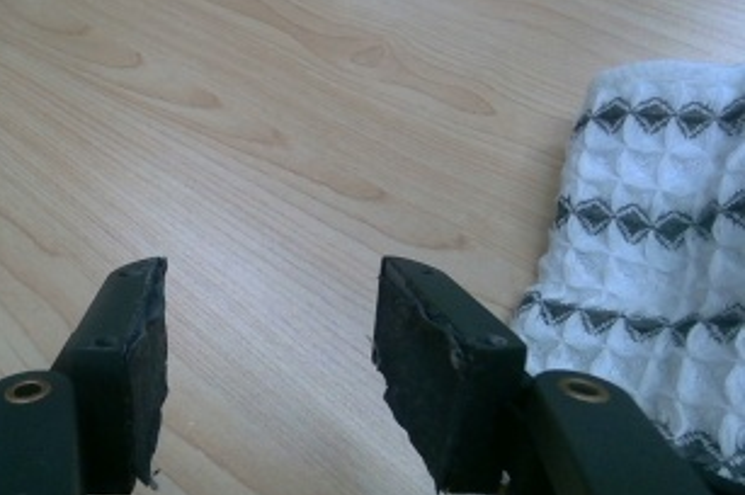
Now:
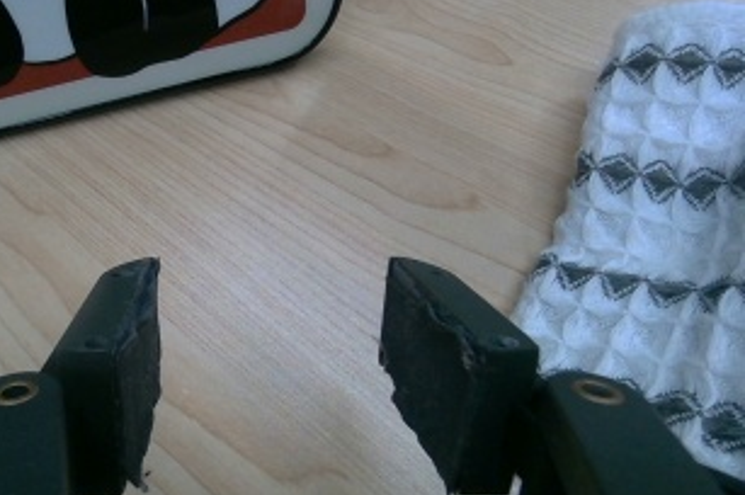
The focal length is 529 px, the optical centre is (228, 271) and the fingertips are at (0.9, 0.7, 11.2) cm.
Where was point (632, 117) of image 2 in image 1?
[605, 164]
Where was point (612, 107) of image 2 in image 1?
[587, 155]
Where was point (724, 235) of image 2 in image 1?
[693, 273]
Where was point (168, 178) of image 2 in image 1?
[175, 221]
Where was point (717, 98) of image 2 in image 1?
[681, 147]
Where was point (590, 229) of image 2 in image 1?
[571, 268]
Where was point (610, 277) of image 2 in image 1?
[590, 314]
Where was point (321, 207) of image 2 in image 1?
[319, 248]
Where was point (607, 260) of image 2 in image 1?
[587, 297]
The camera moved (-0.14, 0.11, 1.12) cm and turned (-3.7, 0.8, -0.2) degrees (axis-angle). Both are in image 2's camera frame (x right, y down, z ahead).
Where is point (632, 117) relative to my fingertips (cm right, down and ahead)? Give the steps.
In image 1: (605, 164)
Lens distortion: small
Corrected for the turn = (605, 164) rotated by (3.7, -0.8, 0.2) degrees = (600, 130)
Shift in x = 600 - 632 = -32 px
Pixels from centre = 600 - 228 = 372 px
Depth = (focal length · move right - pixels from centre · move ahead) / shift = (529 · (-0.14) - 372 · 1.12) / (-32) = (-74.06 - 416.64) / (-32) = -490.7 / (-32) = 15.3 cm
Right of the camera = (x - centre x) · depth / focal length = (632 - 228) · 15.3 / 529 = 11.7 cm
Down from the camera = (y - centre y) · depth / focal length = (117 - 271) · 15.3 / 529 = -4.5 cm
From the fingertips = (right, down, depth) - fingertips = (11.7, -4.5, 15.3) - (0.9, 0.7, 11.2) = (10.8, -5.2, 4.1) cm
Would closing now pinch that exact spot? no
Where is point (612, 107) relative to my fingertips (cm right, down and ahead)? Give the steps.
In image 1: (587, 155)
Lens distortion: small
Corrected for the turn = (587, 155) rotated by (3.7, -0.8, 0.2) degrees = (583, 121)
Shift in x = 583 - 612 = -29 px
Pixels from centre = 583 - 228 = 355 px
Depth = (focal length · move right - pixels from centre · move ahead) / shift = (529 · (-0.14) - 355 · 1.12) / (-29) = (-74.06 - 397.6) / (-29) = -471.66 / (-29) = 16.3 cm
Right of the camera ≈ 12.0 cm
Down from the camera ≈ -5.1 cm
From the fingertips = (right, down, depth) - fingertips = (12.0, -5.1, 16.3) - (0.9, 0.7, 11.2) = (11.1, -5.8, 5.1) cm
Would closing now pinch that exact spot? no
